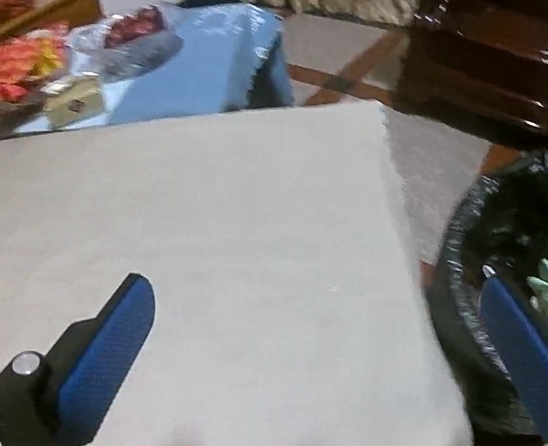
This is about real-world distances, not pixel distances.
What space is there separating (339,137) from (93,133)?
0.42 meters

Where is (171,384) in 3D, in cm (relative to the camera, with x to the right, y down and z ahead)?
(-9.9, 15.4, 36.6)

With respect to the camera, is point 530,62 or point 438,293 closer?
point 438,293

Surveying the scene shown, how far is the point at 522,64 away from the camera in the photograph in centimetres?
103.5

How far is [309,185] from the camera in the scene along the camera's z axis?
20.71 inches

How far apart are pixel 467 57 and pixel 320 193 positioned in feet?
3.17

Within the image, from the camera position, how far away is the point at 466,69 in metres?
1.17

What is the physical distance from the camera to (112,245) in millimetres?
489

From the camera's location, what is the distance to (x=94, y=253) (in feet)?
1.59

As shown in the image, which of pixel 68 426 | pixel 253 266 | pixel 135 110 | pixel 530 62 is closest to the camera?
pixel 68 426

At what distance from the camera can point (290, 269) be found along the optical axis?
1.451 feet

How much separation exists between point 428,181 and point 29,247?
3.508ft

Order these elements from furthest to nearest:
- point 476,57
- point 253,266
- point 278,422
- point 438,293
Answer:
point 476,57
point 253,266
point 438,293
point 278,422

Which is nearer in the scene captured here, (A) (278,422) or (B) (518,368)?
(B) (518,368)

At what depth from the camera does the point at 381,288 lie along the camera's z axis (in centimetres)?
41.2

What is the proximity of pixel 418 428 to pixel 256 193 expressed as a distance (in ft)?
1.10

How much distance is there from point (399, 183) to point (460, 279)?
191 millimetres

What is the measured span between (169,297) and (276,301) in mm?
116

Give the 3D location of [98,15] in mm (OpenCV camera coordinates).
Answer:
(-704, -764, 1353)

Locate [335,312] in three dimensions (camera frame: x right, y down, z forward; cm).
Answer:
(5.9, 8.8, 40.0)

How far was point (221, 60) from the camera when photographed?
802 mm

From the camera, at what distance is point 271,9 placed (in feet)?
7.64

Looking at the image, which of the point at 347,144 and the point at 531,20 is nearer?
the point at 347,144
